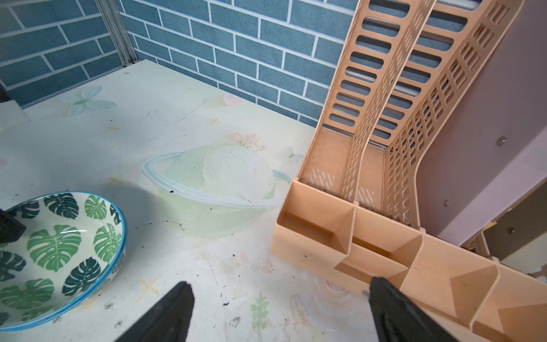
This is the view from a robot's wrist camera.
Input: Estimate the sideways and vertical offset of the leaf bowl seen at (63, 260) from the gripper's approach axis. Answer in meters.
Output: Left 0.250 meters, then down 0.094 meters.
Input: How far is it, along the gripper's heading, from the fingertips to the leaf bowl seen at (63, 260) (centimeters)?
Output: 9.5 centimeters.
